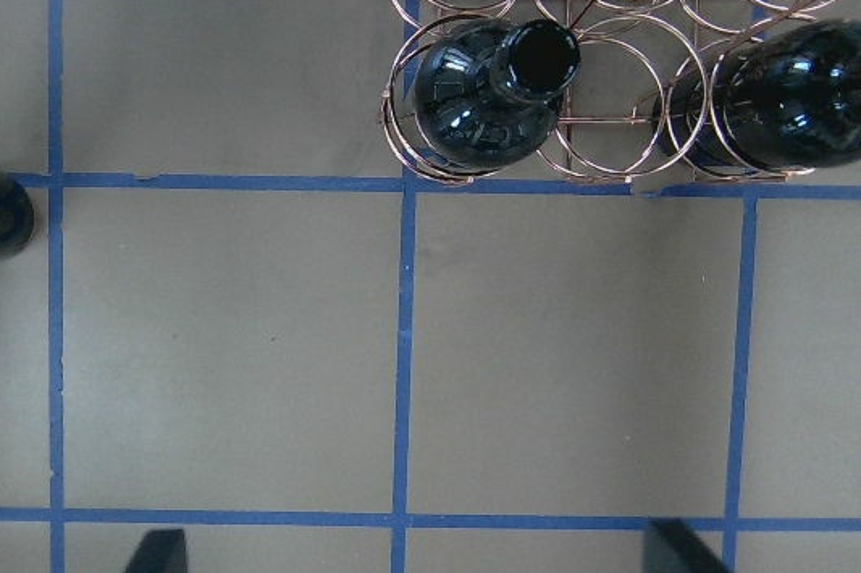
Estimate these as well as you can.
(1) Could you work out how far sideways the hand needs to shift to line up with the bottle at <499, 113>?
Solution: 5.2 cm right to line up with the bottle at <499, 113>.
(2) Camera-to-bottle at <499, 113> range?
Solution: That's 32.9 cm.
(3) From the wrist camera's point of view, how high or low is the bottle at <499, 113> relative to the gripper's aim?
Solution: You need 11.0 cm up.
